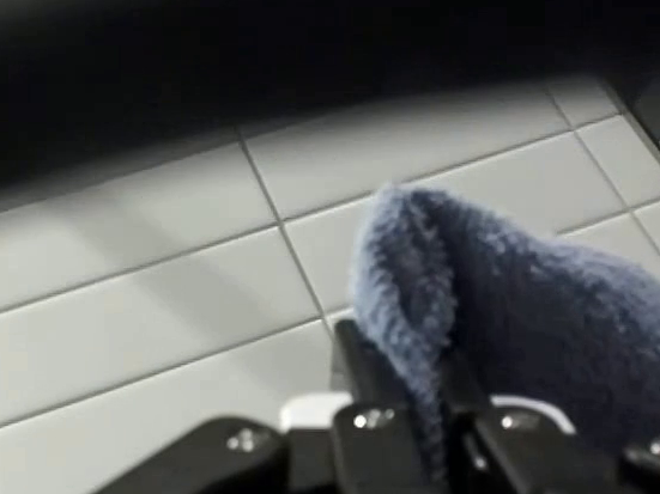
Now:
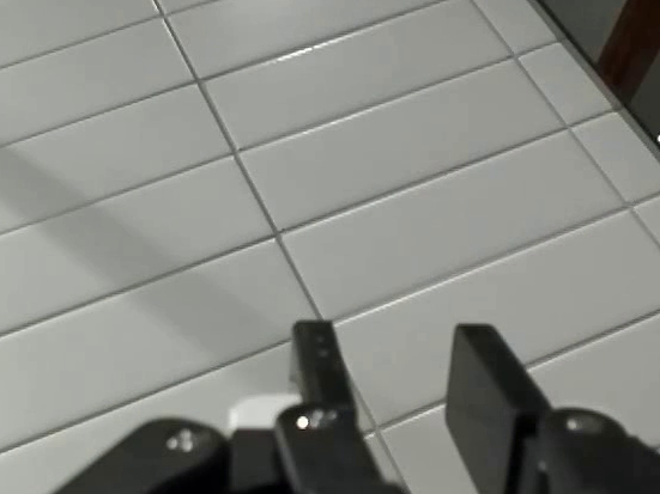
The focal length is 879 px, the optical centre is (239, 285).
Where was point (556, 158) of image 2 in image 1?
[560, 159]
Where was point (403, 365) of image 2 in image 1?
hidden
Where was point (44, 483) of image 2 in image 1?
[40, 460]
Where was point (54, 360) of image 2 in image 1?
[54, 339]
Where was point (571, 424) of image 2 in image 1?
on the gripper
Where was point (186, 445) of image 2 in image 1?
on the gripper
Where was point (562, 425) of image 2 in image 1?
on the gripper
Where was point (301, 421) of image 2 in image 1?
on the gripper
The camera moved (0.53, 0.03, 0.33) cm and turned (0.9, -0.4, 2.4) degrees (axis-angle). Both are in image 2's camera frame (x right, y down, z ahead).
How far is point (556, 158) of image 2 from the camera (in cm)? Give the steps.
In image 1: (560, 159)
Lens distortion: small
Corrected for the turn = (560, 159) rotated by (-0.9, 0.4, -2.4) degrees = (561, 159)
Shift in x = 561 - 556 = 5 px, too small to triangulate
Depth: about 62.1 cm
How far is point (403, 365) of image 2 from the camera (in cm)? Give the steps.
In image 1: hidden, so can't triangulate
Depth: about 55.6 cm
